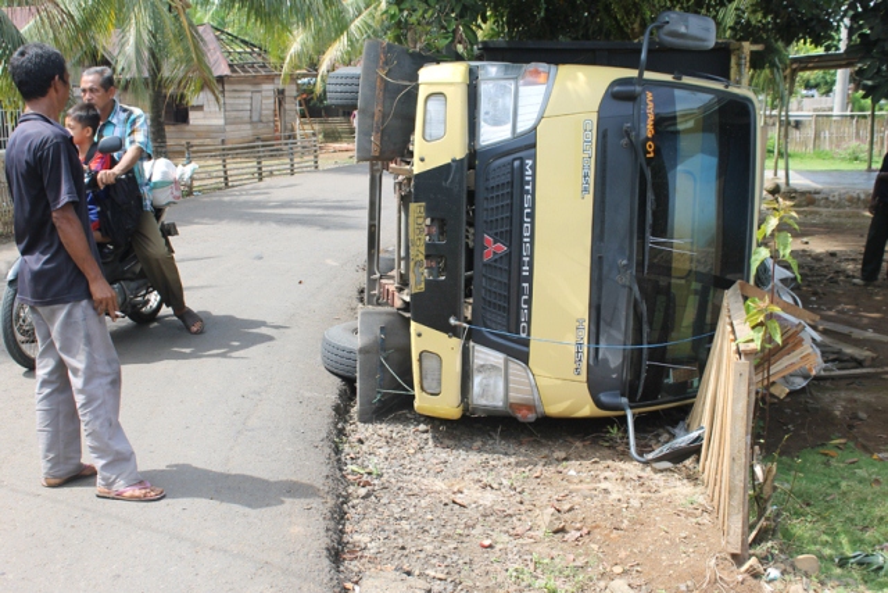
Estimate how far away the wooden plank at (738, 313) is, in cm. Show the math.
Edge pixels: (731, 287), (747, 353)
True span ≈ 36.8 cm
Span in the image = sqrt((747 - 731)^2 + (353 - 287)^2) = 68 px
Focal length ≈ 890 px
Depth = focal length * true span / span in the image = 890 * 36.8 / 68 = 481.6 cm
